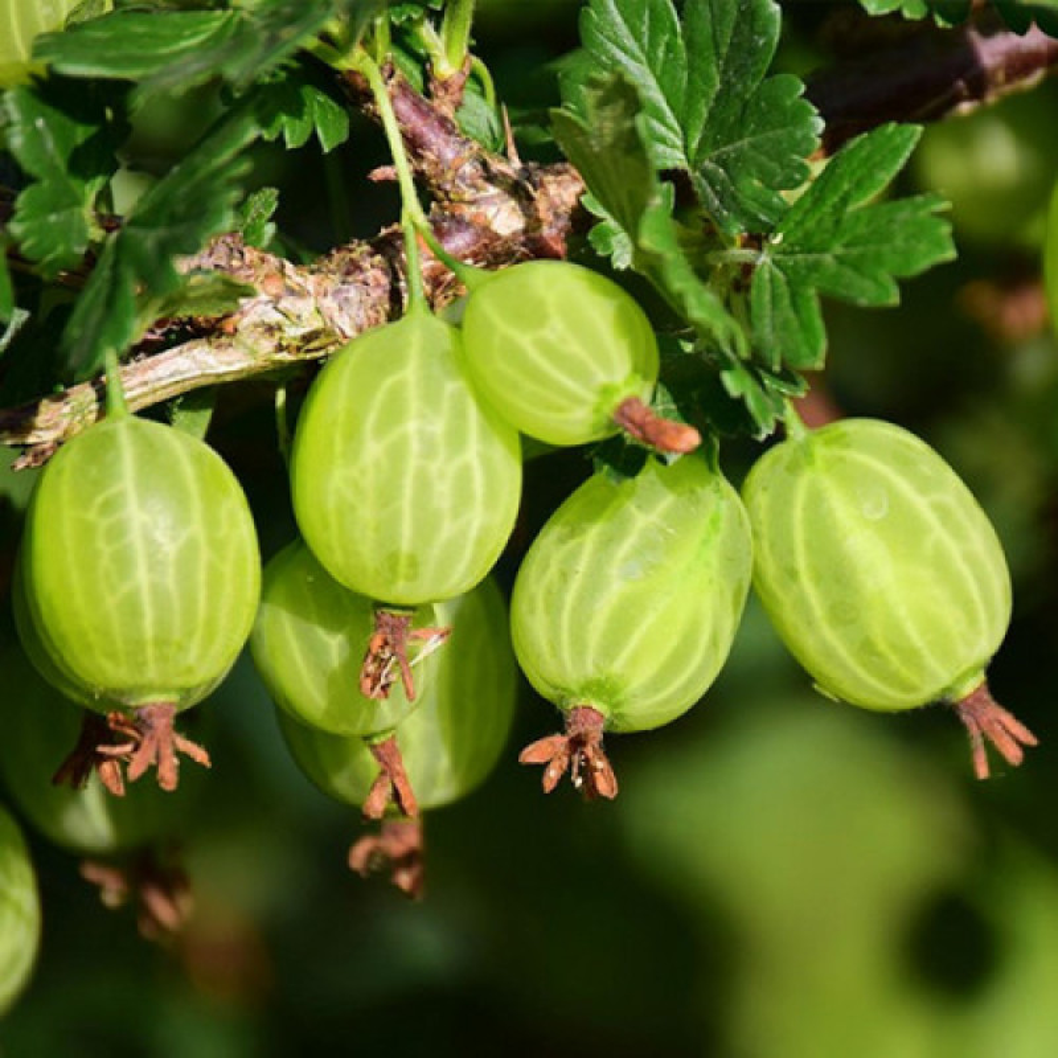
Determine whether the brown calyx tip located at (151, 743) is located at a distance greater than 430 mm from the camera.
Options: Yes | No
No
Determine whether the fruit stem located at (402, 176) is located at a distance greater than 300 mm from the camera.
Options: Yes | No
No
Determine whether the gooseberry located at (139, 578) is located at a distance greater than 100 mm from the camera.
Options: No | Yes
Yes
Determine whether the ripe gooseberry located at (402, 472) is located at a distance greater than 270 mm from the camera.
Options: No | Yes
No
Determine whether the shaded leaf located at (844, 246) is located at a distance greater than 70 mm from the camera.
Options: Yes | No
Yes
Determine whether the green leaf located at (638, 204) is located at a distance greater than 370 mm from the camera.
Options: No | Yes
No
